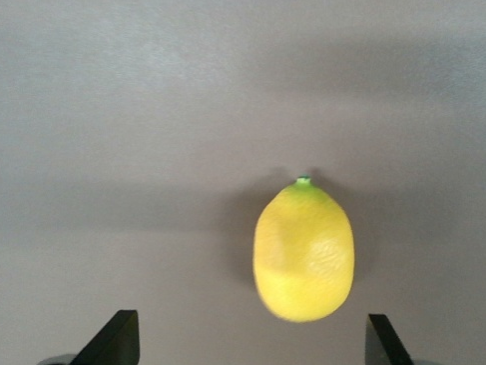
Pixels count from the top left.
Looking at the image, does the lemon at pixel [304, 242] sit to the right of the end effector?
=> yep
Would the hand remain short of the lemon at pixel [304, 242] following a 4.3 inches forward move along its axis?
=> nope
